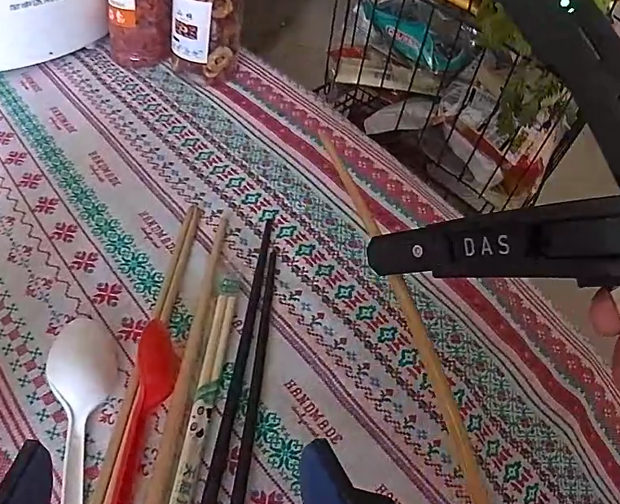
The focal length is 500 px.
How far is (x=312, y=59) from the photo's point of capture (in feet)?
3.625

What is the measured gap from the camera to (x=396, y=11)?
477mm

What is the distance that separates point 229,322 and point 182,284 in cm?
3.7

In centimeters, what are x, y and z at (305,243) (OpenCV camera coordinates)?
(-0.3, -0.5, 31.4)

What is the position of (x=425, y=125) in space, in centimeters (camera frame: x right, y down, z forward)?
(13.2, -14.0, 53.8)

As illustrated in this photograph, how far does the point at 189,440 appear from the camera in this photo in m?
0.215

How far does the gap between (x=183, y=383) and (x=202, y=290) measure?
0.188ft

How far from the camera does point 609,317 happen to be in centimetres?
14.9

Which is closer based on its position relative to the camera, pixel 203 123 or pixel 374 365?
pixel 374 365

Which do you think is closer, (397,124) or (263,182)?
(263,182)

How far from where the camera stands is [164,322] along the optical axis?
25.2 cm

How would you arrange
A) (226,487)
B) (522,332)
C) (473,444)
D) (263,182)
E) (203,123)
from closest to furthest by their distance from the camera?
1. (226,487)
2. (473,444)
3. (522,332)
4. (263,182)
5. (203,123)

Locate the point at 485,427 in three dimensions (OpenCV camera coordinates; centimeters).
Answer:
(10.2, 9.2, 25.7)

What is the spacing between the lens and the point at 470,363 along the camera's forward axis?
0.280 meters

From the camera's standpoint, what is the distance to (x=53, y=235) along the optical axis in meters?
0.277

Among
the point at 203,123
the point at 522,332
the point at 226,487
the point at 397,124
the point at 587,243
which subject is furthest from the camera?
the point at 397,124

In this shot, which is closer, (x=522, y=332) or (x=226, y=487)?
(x=226, y=487)

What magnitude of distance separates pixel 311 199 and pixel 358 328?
0.103 metres

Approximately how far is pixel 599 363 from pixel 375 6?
40.0 cm

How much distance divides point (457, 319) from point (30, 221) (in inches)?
10.75

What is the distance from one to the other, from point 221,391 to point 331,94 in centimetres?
44.8

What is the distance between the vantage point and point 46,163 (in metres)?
0.315

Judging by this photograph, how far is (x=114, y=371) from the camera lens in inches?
8.91
